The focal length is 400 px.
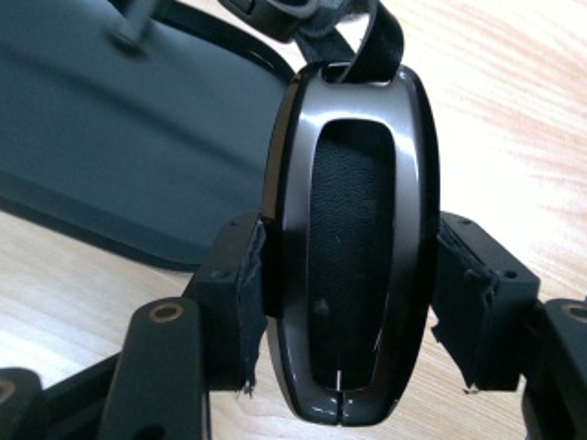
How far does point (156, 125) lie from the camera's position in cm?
26.7

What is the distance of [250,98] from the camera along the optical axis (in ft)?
0.88

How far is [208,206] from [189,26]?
4.61 inches

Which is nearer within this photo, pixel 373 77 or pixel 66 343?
pixel 373 77

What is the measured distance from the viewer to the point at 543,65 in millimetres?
273

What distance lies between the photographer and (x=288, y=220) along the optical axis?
89mm

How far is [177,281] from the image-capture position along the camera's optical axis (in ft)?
0.88

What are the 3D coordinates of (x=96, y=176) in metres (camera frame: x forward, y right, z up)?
(0.267, -0.129, 0.028)

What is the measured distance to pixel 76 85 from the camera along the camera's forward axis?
266mm

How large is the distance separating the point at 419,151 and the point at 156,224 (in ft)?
0.71

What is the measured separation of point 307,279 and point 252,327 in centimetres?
1.8

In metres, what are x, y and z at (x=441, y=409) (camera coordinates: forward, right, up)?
(0.274, 0.104, -0.133)

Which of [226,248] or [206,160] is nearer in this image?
[226,248]

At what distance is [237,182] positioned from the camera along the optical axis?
268 millimetres

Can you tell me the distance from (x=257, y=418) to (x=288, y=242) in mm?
225

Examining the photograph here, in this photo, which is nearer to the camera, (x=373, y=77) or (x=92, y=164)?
(x=373, y=77)

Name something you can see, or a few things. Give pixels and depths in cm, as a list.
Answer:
- headphone earcup (349, 248): 9.0 cm

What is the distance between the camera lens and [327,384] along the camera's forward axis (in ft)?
0.32
